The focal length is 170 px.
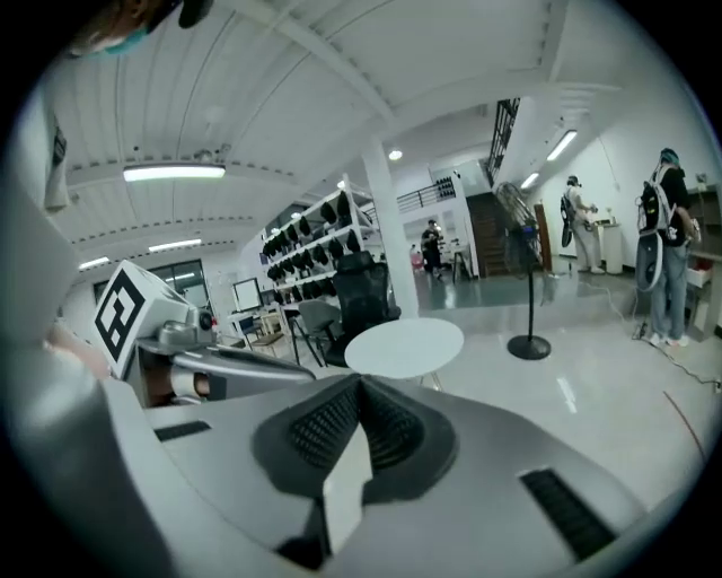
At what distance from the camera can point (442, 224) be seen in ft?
20.70

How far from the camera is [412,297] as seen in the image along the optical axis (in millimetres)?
2015

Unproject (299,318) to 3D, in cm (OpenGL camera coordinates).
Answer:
(-69.3, -30.9, -173.0)

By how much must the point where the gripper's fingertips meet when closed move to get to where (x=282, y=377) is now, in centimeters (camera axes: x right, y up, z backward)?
(-5.8, -1.7, -1.3)

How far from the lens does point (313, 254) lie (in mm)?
1928

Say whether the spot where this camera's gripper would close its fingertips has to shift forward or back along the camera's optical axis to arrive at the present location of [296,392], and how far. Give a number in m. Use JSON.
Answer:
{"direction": "back", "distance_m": 0.024}

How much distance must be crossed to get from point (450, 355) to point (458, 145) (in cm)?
789.4

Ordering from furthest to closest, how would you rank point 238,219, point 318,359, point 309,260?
point 238,219 > point 309,260 > point 318,359

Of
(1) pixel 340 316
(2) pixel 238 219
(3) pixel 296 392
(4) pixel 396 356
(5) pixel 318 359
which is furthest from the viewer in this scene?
(2) pixel 238 219

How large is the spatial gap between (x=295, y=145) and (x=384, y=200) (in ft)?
4.80

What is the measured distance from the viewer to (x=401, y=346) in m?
0.66

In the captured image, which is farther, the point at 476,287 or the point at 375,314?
the point at 476,287

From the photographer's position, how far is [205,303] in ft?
12.32

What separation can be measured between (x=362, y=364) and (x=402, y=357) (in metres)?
0.14

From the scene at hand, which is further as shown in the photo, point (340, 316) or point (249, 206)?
point (249, 206)

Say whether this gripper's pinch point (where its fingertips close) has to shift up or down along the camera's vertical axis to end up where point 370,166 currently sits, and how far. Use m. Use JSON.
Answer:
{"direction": "up", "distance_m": 1.610}

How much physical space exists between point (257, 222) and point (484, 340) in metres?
4.88

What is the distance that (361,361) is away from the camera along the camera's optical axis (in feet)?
1.99

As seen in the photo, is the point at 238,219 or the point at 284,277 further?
the point at 238,219

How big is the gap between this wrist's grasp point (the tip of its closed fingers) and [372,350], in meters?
0.60

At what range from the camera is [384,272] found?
4.614 ft

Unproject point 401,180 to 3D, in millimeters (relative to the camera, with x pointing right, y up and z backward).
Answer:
(1631, 4951, -6830)

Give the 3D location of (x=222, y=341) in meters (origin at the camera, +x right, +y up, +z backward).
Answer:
(-1.311, -0.477, -1.271)

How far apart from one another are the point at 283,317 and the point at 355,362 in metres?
2.32

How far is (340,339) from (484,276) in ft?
10.76

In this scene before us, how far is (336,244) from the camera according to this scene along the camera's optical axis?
1.76 meters

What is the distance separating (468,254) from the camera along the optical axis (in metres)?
3.10
